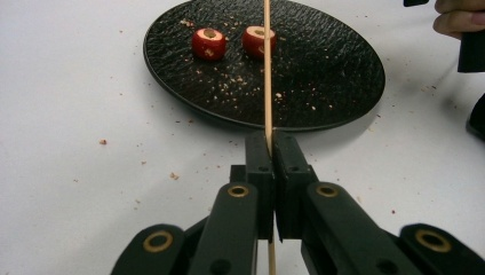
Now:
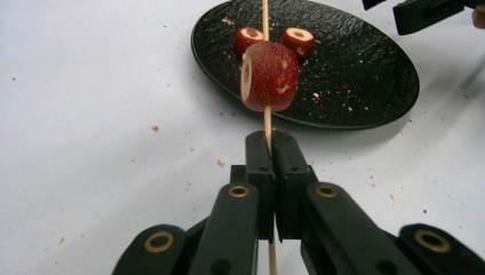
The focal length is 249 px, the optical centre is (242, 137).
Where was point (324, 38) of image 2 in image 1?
[289, 35]
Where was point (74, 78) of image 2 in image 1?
[14, 92]
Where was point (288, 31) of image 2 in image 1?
[249, 30]
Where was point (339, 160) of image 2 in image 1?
hidden
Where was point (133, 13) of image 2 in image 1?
[87, 18]
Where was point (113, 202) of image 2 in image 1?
[49, 230]
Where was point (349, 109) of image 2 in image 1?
[312, 108]
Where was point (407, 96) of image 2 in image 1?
[373, 91]
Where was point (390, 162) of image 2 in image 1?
[358, 161]
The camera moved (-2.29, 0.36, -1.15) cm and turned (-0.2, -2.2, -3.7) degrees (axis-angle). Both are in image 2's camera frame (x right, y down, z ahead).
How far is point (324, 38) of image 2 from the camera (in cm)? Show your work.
Match in image 1: (289, 35)
Lens distortion: small
With the camera's turn undone = (289, 35) rotated by (0.2, 2.2, 3.7) degrees = (306, 37)
Shift in x = 306 - 324 = -18 px
Pixels from centre = 306 - 242 = 64 px
Depth = (focal length * move right - pixels from centre * move ahead) / shift = (249 * (-2.29) - 64 * (-1.15)) / (-18) = (-570.21 - (-73.6)) / (-18) = -496.61 / (-18) = 27.6 cm
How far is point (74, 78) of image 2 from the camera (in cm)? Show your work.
Match in image 1: (14, 92)
Lens distortion: small
With the camera's turn undone = (14, 92) rotated by (0.2, 2.2, 3.7) degrees = (34, 79)
Shift in x = 34 - 74 = -40 px
Pixels from centre = 34 - 242 = -208 px
Depth = (focal length * move right - pixels from centre * move ahead) / shift = (249 * (-2.29) - (-208) * (-1.15)) / (-40) = (-570.21 - 239.2) / (-40) = -809.41 / (-40) = 20.2 cm
